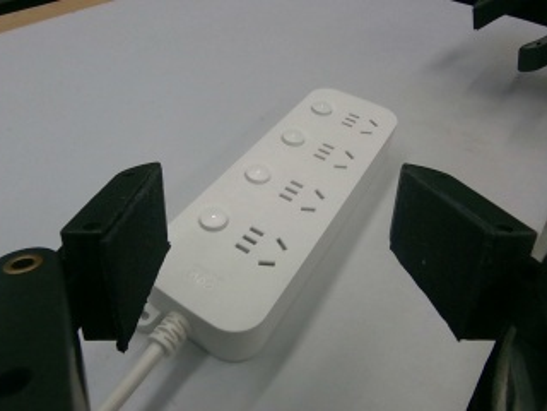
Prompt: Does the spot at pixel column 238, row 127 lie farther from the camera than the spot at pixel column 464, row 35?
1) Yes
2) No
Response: 2

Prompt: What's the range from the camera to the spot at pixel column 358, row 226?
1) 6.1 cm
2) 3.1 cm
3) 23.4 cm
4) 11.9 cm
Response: 3

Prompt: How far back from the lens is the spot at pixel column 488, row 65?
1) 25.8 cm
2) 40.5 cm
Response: 2

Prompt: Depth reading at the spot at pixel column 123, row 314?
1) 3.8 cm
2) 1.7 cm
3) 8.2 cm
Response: 3

